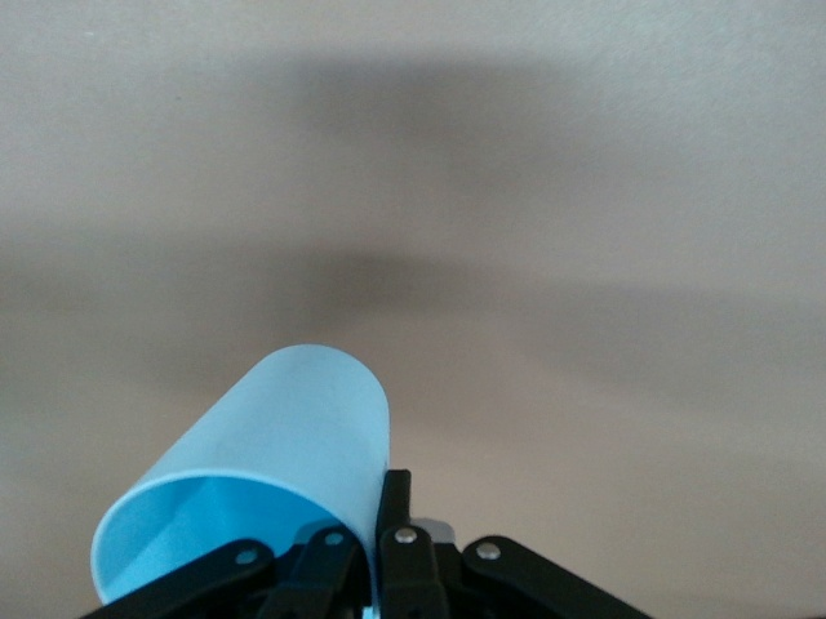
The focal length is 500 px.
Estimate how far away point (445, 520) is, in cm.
39.3
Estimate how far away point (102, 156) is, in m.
0.316
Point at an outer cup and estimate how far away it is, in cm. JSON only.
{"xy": [288, 457], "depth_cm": 12.6}
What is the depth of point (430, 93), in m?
0.258
